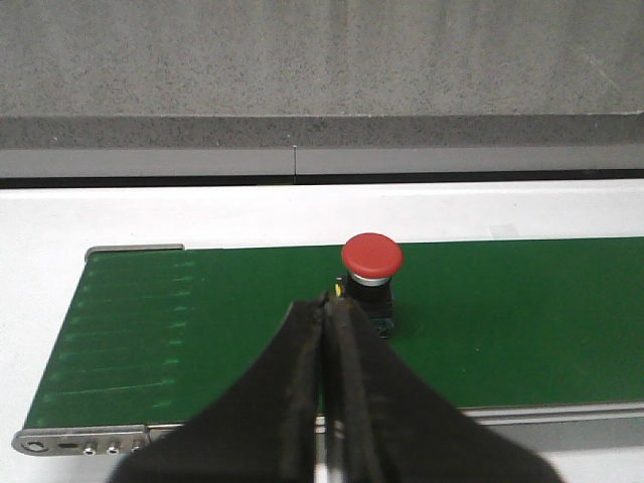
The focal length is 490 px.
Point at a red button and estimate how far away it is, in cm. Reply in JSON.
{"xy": [372, 256], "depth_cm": 31.8}
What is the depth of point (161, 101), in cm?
52.9
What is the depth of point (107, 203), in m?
0.551
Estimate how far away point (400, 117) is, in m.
0.522
